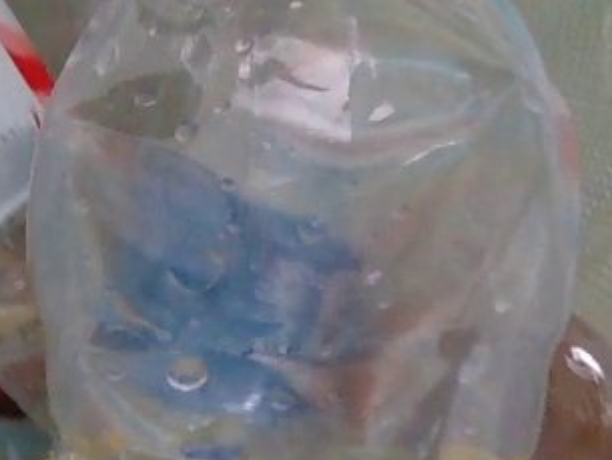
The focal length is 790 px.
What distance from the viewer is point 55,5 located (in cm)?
24.5

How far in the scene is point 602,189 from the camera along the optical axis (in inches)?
8.04

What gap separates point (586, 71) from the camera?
0.211 m

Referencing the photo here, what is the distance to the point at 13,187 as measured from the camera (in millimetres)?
174

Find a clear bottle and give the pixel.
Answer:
(301, 314)
